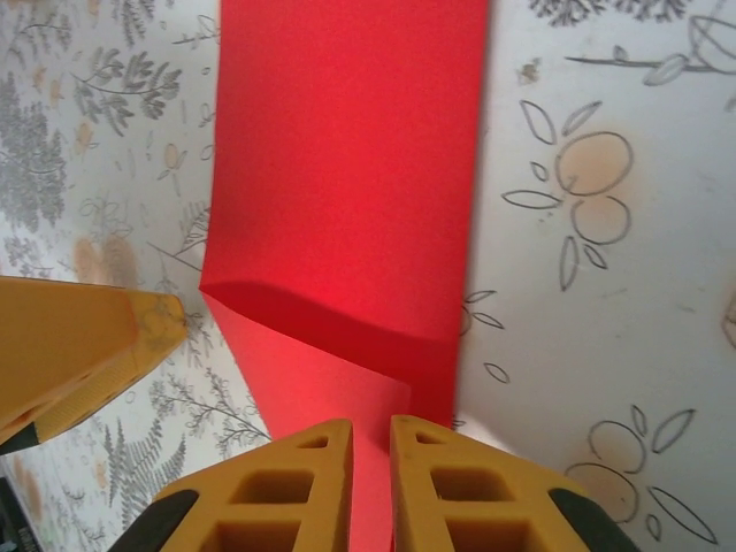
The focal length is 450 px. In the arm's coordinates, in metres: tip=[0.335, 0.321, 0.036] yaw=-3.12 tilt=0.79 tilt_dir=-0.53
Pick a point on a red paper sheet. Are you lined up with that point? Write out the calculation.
Red paper sheet: pixel (349, 98)
Spot straight below the gripper: (418, 416)
Error right in the picture ~ -0.022 m
Error up in the picture ~ 0.077 m
Picture right, in the arm's axes = (cos(yaw), sin(yaw)) = (cos(-3.12), sin(-3.12)) = (-1.000, -0.022)
Picture up, in the arm's axes = (-sin(yaw), cos(yaw)) = (0.022, -1.000)
Move = error right * picture right + error up * picture up = -0.022 * (-1.000, -0.022) + 0.077 * (0.022, -1.000) = (0.024, -0.077) m
Goal = tip + move = (0.335, 0.321) + (0.024, -0.077) = (0.359, 0.244) m
Length of the move = sqrt(0.024**2 + (-0.077)**2) = 0.081 m
Lined up (within 0.02 m)? 0.081 >= 0.02, so no
